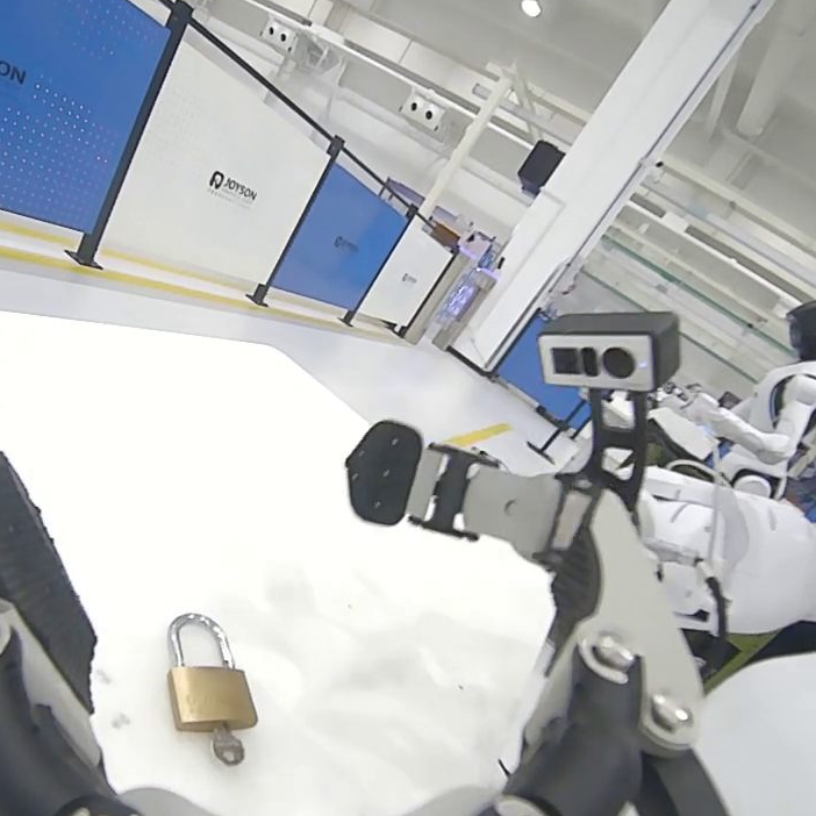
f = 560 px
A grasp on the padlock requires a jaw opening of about 4.6 cm.
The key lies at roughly 29.1 cm from the camera.
